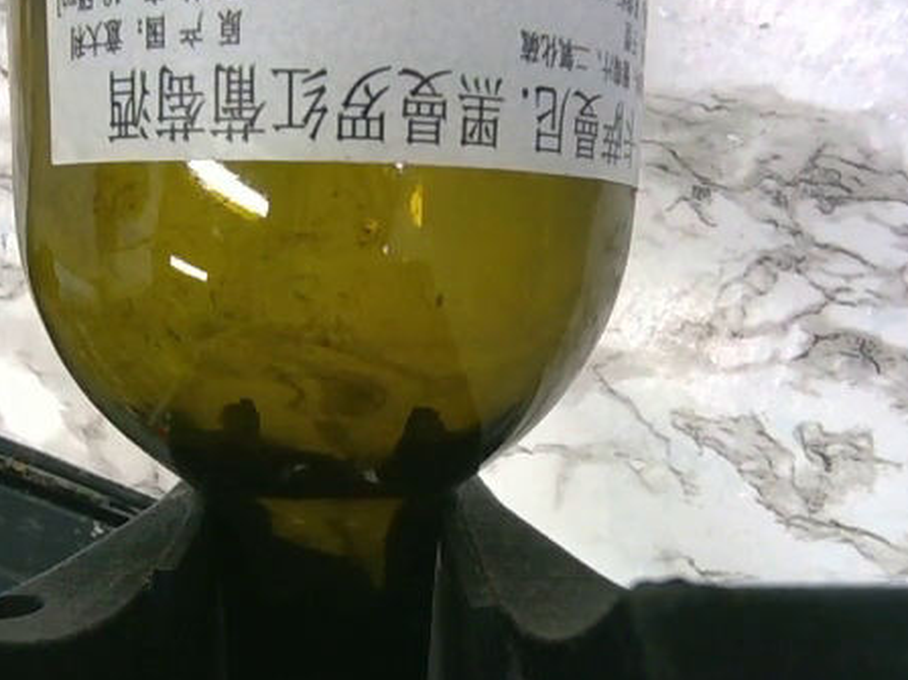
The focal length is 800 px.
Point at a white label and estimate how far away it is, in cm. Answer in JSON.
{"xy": [254, 11], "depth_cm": 8.2}
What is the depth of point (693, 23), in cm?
23.0
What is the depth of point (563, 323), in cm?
10.1
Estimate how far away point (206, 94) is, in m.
0.084
